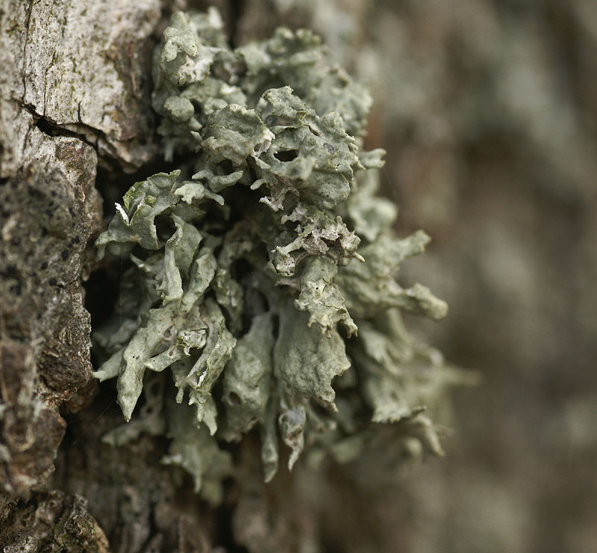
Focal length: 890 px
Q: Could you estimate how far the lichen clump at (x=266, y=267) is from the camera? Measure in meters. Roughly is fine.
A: 0.10 meters
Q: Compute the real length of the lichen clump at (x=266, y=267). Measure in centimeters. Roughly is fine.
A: 5 centimeters
